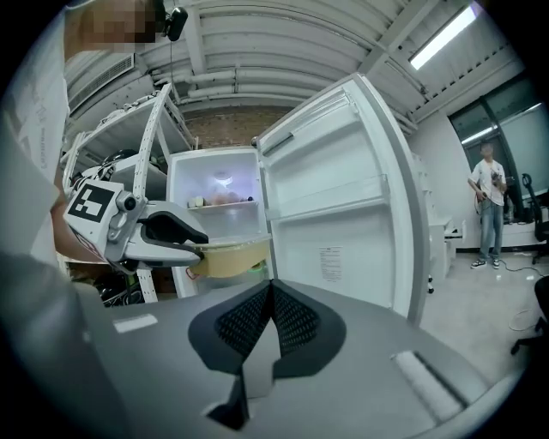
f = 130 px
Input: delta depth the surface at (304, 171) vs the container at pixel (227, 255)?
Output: 9.6 inches.
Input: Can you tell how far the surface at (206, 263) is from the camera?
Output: 6.0 inches.
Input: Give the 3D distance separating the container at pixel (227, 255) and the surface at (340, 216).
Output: 11.7 inches.
